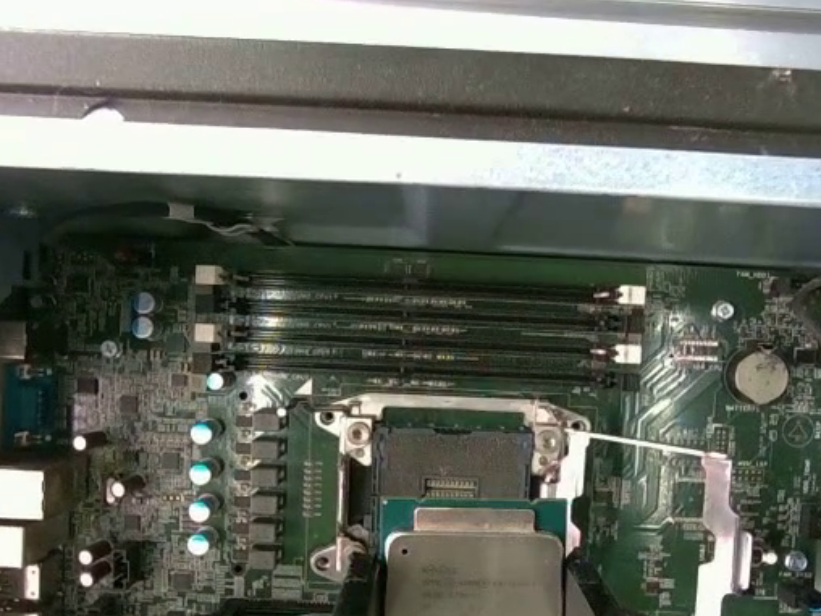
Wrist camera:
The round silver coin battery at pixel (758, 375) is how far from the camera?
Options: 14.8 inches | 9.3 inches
9.3 inches
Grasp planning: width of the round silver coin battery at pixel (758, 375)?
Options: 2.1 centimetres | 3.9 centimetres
2.1 centimetres
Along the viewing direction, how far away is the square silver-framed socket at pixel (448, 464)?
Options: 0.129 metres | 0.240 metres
0.240 metres
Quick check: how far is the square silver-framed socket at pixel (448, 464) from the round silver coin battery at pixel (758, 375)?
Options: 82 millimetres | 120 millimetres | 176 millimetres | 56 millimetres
120 millimetres
